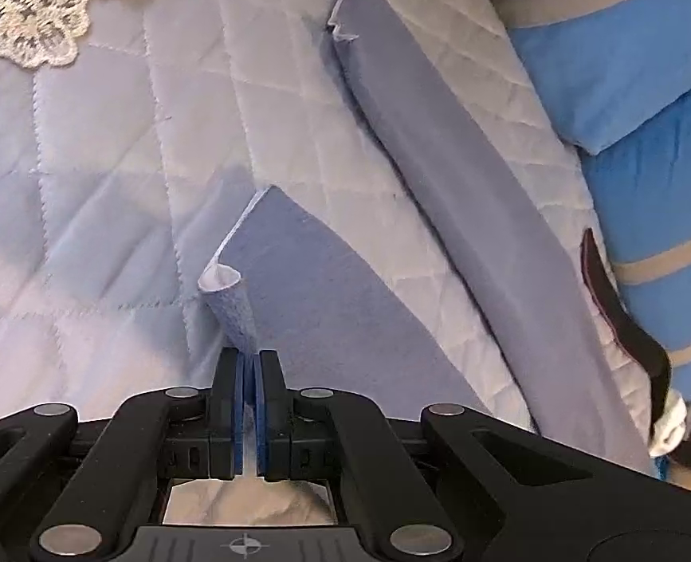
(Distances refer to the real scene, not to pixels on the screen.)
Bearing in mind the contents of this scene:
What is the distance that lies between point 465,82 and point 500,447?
0.400 meters

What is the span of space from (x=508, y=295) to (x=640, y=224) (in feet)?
1.289

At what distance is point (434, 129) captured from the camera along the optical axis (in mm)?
354

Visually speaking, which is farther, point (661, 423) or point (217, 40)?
point (661, 423)

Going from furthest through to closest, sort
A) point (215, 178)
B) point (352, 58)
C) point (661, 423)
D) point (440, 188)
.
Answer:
point (661, 423)
point (440, 188)
point (352, 58)
point (215, 178)

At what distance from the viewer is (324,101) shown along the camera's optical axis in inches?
11.02

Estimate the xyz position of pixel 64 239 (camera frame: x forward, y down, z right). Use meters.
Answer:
(0.165, -0.012, -0.084)

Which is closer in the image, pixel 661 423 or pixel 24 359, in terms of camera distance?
pixel 24 359

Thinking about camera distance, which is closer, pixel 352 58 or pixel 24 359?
pixel 24 359

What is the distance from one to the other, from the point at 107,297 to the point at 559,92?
0.541 metres

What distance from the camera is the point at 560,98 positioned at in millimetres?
583

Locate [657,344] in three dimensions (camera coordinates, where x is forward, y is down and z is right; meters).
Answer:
(0.793, 0.100, 0.464)

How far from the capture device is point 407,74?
338 millimetres

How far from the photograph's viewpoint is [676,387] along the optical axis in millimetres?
894

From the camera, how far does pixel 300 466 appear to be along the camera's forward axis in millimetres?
101

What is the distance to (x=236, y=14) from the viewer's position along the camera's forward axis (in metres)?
0.235

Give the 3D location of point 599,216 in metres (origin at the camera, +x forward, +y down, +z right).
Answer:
(0.702, -0.074, 0.324)

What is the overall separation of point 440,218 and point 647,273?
538mm

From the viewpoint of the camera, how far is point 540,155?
1.842ft

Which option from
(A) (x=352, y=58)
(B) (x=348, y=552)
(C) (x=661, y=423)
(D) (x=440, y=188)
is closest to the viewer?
(B) (x=348, y=552)

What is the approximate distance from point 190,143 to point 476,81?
326 millimetres

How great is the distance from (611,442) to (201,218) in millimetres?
639

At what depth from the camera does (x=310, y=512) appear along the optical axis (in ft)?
0.766
